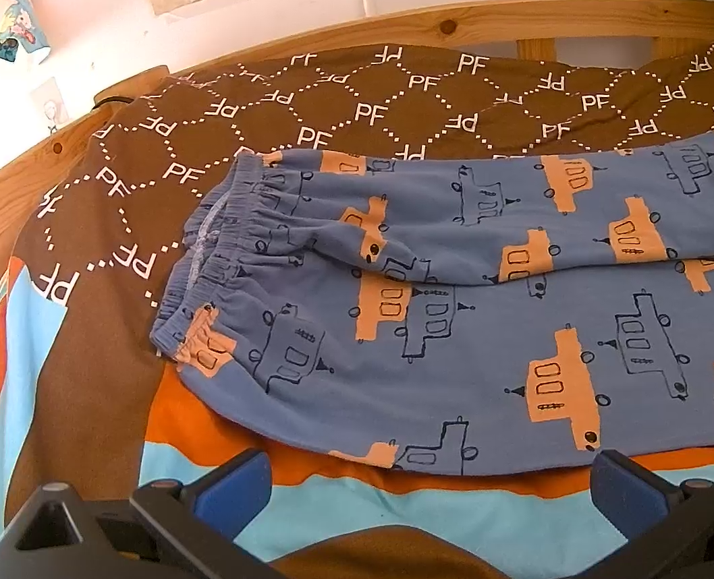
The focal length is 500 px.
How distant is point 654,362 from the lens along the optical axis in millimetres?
267

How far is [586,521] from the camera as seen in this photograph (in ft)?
0.65

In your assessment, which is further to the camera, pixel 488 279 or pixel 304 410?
pixel 488 279

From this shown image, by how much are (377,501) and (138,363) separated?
16.6 centimetres

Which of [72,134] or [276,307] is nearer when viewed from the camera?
[276,307]

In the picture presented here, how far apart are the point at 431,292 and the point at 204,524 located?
0.30 meters

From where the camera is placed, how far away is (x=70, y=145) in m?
0.51

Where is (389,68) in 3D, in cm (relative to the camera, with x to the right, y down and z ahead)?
(2.9, -25.3, 53.2)

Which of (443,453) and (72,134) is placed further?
(72,134)

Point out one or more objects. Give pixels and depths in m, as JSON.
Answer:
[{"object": "wooden bed rail", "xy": [494, 15], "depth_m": 0.513}]

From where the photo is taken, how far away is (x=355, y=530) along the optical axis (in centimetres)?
21.0

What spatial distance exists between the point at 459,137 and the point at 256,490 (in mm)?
437

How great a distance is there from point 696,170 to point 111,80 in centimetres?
76.3

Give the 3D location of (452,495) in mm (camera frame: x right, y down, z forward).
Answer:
(47, 104, 235)

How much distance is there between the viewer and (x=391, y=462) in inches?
9.87

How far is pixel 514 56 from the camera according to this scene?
0.54 metres

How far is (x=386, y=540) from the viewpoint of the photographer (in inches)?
7.66

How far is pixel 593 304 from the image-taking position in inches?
12.42
